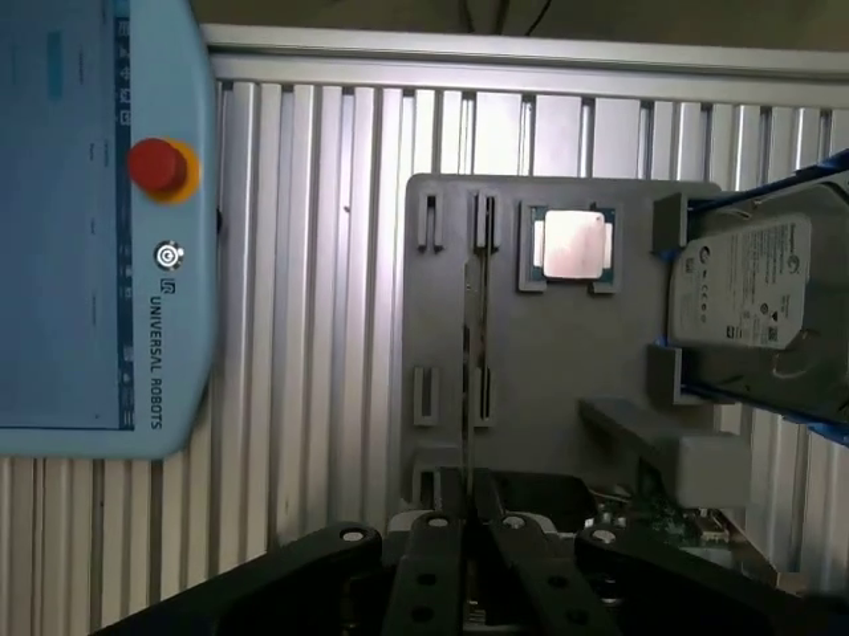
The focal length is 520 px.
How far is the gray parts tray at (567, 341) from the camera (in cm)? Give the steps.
Real span ≈ 16.9 cm
Opposite edges: (404, 328), (662, 334)
Span in pixels = √((662 − 404)² + (334 − 328)²) = 258 px
Depth = focal length × real span ÷ span in pixels = 520 × 16.9 ÷ 258 = 34.1 cm
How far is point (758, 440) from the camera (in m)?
0.35
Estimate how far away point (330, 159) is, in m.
0.35
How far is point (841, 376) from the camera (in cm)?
20.0
